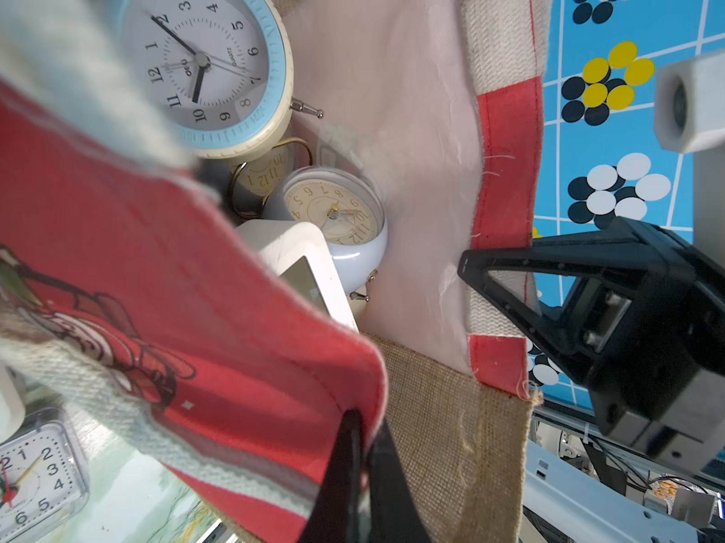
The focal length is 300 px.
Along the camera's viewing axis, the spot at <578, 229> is 501mm out.
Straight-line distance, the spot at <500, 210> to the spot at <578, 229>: 424mm.
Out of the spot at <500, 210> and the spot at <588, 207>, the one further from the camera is the spot at <588, 207>.
